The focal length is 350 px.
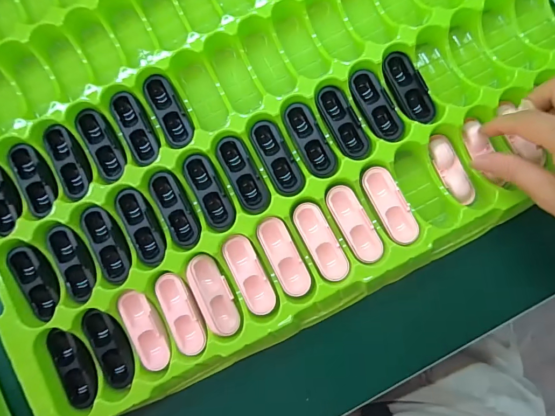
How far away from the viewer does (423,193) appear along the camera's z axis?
0.941 ft

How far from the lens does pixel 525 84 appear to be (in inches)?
10.38

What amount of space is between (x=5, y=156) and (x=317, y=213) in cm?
26.0

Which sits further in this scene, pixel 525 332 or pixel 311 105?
pixel 525 332

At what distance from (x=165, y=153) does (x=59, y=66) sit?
0.130 metres

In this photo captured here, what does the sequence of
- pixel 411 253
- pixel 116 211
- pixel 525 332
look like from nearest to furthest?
pixel 411 253 < pixel 116 211 < pixel 525 332

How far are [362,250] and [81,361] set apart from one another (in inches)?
9.33

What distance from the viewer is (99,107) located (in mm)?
285

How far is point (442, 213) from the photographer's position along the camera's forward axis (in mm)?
281

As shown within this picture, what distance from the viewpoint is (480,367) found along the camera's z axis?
353 mm

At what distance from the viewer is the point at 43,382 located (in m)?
0.271

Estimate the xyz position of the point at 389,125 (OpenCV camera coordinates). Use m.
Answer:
(0.093, -0.068, 0.282)

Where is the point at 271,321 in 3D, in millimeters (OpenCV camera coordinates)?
(-4, 85, 261)

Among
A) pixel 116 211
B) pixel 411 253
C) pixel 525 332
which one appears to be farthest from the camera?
pixel 525 332

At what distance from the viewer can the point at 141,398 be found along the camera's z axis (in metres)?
0.264

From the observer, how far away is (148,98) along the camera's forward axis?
0.291 m

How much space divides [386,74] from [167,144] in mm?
191

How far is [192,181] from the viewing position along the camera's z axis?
0.289 m

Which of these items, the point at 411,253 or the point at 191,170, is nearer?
the point at 411,253

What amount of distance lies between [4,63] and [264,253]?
27.0 centimetres

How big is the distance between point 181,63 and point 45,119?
0.120 meters

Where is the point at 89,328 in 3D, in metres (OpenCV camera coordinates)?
(-0.148, 0.095, 0.280)

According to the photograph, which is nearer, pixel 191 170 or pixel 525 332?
pixel 191 170
